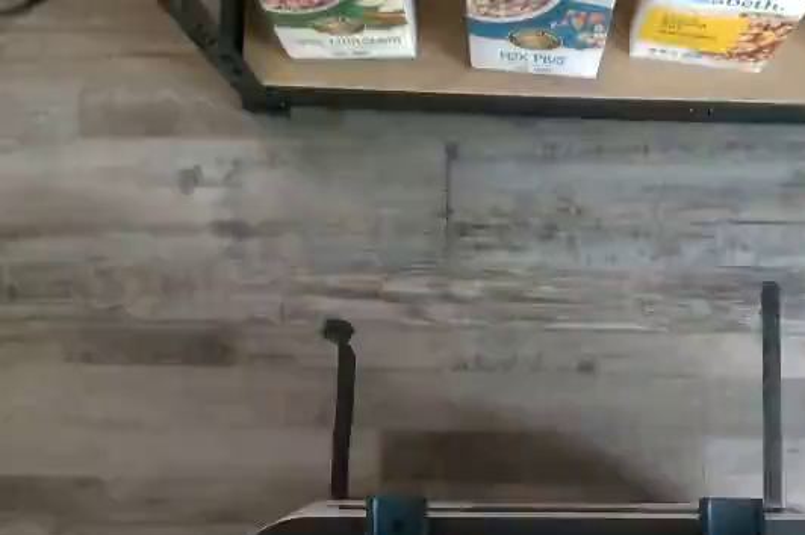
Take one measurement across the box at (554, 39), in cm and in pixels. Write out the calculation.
True size ~ 12.6 cm
Edge pixels: (468, 39), (606, 39)
Size in pixels = 606 - 468 = 138 px
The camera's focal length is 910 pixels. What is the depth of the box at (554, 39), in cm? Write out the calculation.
Distance from the camera = focal length * true size / size in pixels = 910 * 12.6 / 138 = 83.1 cm
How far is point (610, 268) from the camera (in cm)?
98.9
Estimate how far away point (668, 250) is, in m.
0.988
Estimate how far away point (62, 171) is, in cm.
100.8
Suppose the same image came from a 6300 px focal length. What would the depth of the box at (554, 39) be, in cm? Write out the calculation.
Distance from the camera = focal length * true size / size in pixels = 6300 * 12.6 / 138 = 575.2 cm
